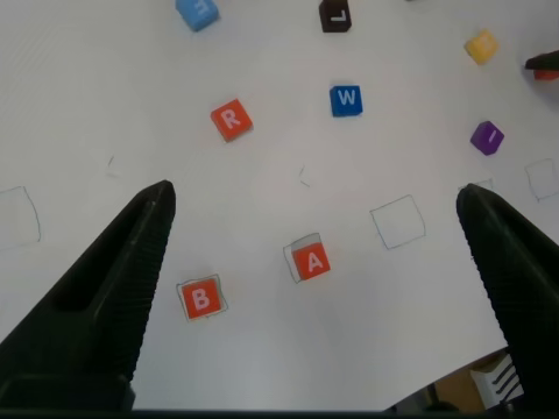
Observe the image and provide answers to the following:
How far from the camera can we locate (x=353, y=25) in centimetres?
42.5

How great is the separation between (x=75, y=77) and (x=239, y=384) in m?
0.326

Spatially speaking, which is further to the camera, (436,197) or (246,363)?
(436,197)

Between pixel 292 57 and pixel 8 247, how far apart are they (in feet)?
1.063

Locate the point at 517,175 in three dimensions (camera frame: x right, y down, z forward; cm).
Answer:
(30.6, -4.4, 47.5)

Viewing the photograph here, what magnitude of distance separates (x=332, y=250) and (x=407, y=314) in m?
0.115

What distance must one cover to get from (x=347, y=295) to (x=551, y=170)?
0.336 m

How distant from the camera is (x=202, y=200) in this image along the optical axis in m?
0.366

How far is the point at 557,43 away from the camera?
51.2cm

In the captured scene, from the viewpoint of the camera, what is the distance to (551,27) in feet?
1.674

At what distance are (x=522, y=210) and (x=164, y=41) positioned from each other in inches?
18.37

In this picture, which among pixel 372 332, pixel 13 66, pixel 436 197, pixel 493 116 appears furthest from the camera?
pixel 493 116

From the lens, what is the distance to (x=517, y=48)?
0.490 m

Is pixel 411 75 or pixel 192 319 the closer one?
pixel 192 319

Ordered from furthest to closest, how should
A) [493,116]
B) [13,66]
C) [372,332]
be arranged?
[493,116]
[372,332]
[13,66]

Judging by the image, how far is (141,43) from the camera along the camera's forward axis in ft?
1.185

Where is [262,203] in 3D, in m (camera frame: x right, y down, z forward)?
(-0.017, -0.006, 0.382)

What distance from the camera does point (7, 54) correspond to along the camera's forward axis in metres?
0.330

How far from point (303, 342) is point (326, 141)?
0.696ft

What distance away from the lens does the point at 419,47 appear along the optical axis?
0.447m

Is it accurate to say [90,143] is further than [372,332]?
No

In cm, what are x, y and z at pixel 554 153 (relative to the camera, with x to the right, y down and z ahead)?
(37.1, -7.6, 49.5)

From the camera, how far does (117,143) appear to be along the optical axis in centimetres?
34.9
